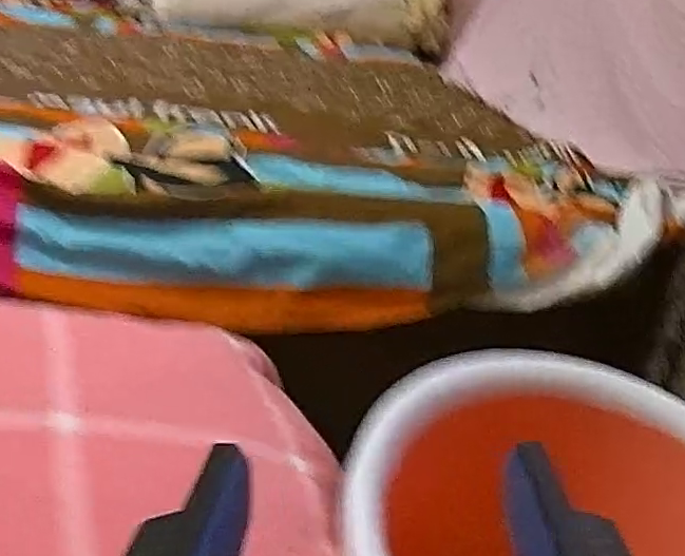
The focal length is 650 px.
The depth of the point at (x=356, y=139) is 41 in.
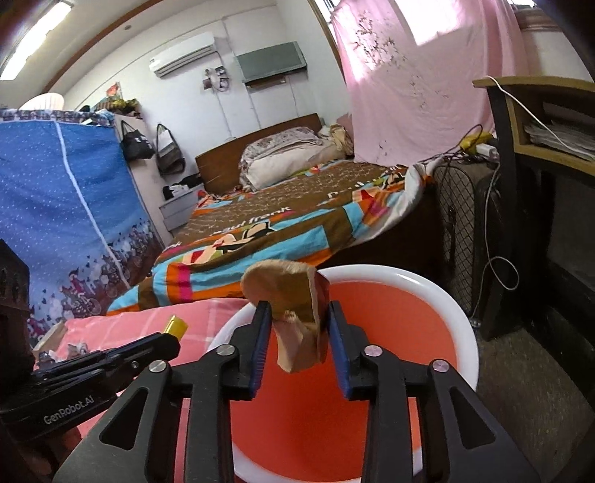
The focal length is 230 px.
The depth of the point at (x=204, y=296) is 23 in.
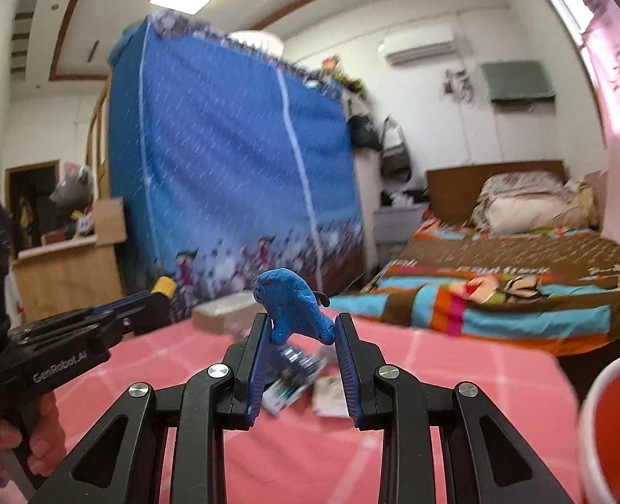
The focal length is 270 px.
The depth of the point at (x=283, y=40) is 112 in.
